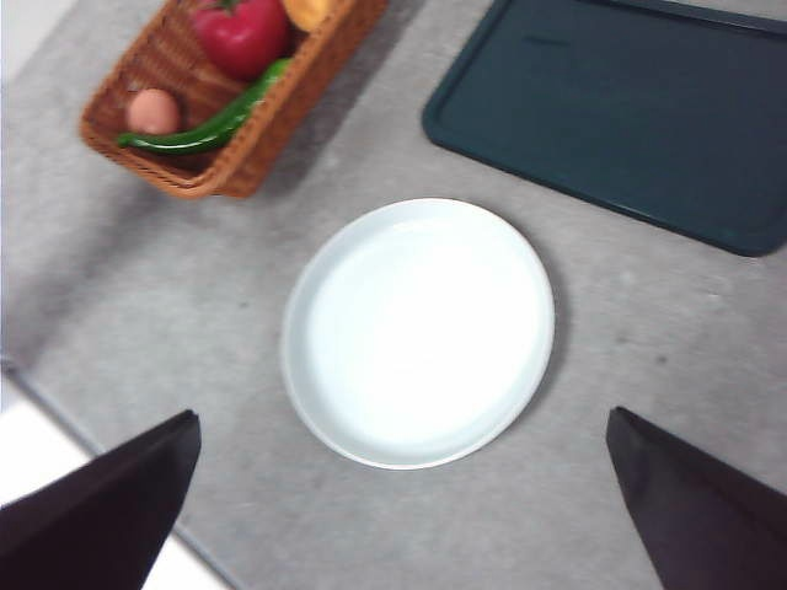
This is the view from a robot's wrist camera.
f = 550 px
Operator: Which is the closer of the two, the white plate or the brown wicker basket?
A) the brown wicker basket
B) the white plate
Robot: B
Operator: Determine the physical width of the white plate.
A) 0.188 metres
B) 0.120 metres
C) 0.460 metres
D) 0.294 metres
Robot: A
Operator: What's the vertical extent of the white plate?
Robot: 0.015 metres
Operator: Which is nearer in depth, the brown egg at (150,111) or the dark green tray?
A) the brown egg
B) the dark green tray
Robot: B
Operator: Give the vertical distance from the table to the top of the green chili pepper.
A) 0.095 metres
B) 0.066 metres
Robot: B
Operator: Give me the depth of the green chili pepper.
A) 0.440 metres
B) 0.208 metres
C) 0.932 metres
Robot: A
